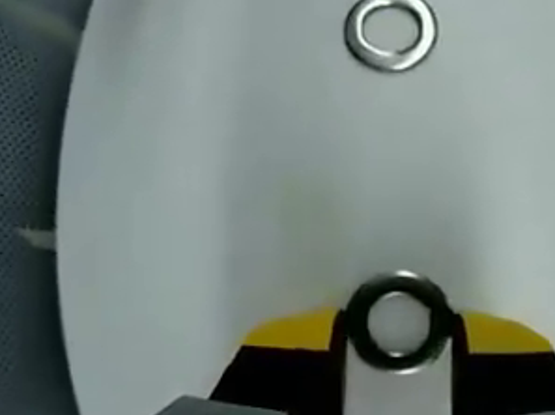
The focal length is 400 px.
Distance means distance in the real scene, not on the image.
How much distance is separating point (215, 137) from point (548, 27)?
0.140m

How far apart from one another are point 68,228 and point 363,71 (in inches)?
5.99

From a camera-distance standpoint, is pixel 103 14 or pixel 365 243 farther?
pixel 103 14

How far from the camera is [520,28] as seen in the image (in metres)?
0.120

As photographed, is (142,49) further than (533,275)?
Yes

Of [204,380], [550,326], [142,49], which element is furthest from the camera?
[142,49]

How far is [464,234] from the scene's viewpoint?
122 mm

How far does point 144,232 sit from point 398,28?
130mm

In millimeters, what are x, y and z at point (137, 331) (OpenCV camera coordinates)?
(-62, 53, 157)

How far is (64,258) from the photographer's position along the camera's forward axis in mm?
173

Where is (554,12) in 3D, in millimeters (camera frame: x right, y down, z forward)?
(108, -77, 115)

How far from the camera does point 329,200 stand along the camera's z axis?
137 millimetres

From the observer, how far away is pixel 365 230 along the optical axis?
0.434 feet

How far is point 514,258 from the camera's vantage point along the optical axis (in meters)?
0.116

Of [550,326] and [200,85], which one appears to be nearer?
[550,326]

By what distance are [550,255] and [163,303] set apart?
5.74 inches

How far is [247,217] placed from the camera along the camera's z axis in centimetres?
14.5

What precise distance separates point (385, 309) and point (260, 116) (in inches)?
3.26

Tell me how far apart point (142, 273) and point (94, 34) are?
4.88 inches

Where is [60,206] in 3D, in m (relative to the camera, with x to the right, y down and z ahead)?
(-0.109, 0.004, 0.176)

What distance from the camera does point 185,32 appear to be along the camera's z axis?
6.40 inches

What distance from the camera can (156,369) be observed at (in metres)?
0.154

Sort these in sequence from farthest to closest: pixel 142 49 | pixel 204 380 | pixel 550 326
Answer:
pixel 142 49 > pixel 204 380 > pixel 550 326
